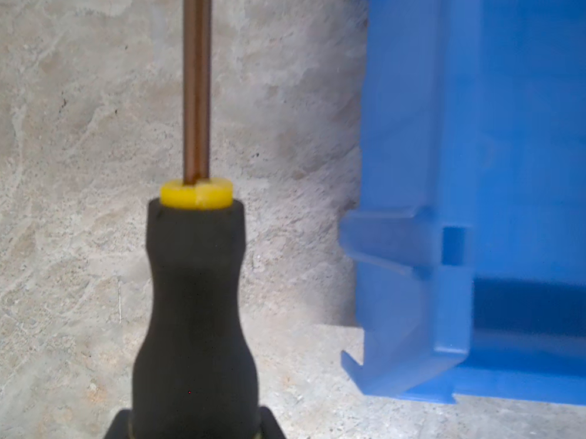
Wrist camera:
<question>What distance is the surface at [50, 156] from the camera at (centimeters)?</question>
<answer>21.4 cm</answer>
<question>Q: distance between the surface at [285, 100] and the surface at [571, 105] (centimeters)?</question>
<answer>15.8 cm</answer>
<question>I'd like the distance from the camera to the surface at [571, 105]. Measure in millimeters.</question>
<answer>259 mm</answer>
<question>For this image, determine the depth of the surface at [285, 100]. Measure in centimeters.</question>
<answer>23.5 cm</answer>
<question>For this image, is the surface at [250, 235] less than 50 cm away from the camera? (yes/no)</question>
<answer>yes</answer>
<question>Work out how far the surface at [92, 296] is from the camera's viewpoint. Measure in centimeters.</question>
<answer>22.3 cm</answer>
